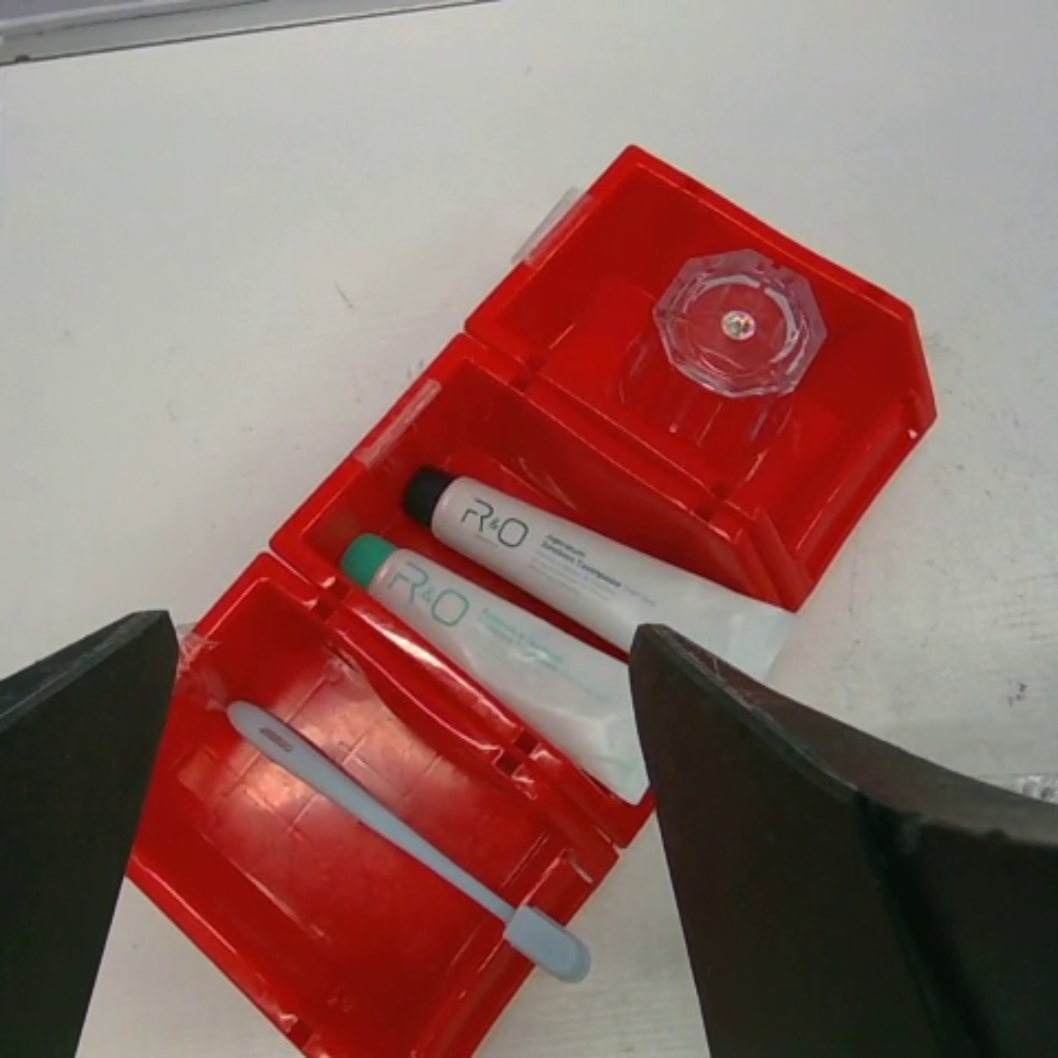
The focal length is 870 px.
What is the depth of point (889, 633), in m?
0.389
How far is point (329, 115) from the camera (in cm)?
49.1
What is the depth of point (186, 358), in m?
0.450
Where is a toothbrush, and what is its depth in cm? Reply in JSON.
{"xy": [389, 827], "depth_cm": 34.5}
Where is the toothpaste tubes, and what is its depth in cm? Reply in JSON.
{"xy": [576, 578], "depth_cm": 35.3}
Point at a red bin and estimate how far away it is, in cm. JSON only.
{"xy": [278, 926], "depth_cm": 34.5}
